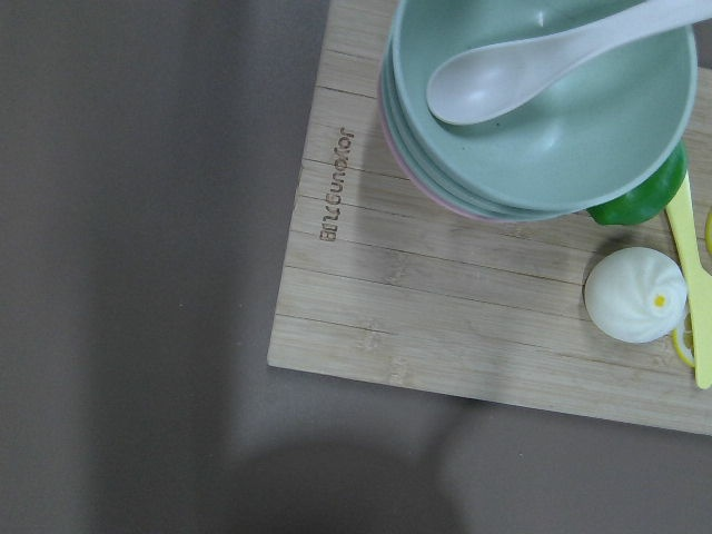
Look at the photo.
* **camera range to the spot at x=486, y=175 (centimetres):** 25.7
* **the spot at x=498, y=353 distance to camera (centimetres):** 33.4
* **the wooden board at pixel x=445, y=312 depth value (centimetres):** 33.0
